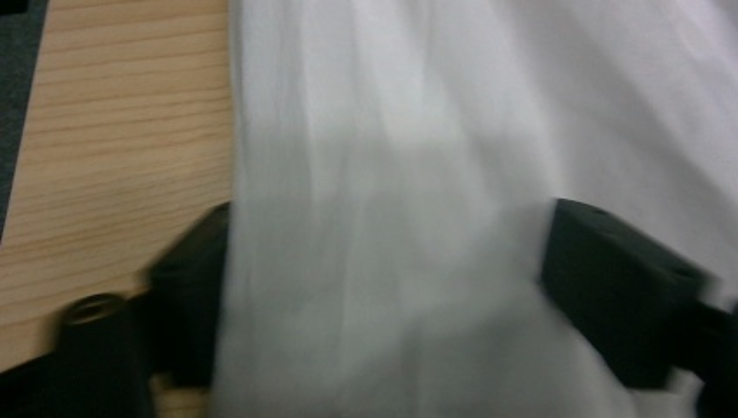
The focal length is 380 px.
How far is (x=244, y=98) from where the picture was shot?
11.2cm

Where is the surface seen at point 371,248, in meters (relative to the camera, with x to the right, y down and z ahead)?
(0.001, 0.010, 0.097)

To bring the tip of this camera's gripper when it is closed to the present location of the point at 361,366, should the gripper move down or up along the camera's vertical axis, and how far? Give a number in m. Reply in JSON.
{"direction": "down", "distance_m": 0.029}

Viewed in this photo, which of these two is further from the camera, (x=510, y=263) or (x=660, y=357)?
(x=510, y=263)

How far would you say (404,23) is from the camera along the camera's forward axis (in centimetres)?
13.7

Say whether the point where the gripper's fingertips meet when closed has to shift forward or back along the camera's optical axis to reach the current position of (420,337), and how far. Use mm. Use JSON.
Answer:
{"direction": "back", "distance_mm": 23}

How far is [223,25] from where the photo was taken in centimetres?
12.9

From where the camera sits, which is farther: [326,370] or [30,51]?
[30,51]

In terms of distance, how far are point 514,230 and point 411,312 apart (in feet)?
0.119

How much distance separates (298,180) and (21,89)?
108mm

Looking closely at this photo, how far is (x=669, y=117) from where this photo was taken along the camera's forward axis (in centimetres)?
12.7

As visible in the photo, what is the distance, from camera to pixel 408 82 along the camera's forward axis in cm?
12.6

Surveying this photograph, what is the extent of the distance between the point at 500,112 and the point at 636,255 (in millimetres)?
67

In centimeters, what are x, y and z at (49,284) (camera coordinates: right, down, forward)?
(-8.6, 2.0, 10.1)

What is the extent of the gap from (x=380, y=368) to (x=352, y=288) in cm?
2.0

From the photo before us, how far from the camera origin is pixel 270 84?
0.117 meters

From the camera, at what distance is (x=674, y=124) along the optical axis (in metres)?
0.126

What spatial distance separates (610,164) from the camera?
4.82 inches

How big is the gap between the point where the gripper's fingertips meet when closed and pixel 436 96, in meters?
0.048

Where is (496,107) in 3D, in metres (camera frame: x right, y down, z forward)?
(0.042, -0.034, 0.124)

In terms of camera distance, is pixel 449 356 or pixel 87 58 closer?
pixel 449 356

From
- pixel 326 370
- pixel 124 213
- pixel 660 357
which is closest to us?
pixel 660 357

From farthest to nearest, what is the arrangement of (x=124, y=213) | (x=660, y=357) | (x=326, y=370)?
(x=124, y=213) > (x=326, y=370) > (x=660, y=357)

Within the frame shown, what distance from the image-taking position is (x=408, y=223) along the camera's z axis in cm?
10.1

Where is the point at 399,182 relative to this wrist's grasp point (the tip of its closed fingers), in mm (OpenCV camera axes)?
(-1, -15, -7)

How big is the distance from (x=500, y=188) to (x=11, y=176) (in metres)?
0.147
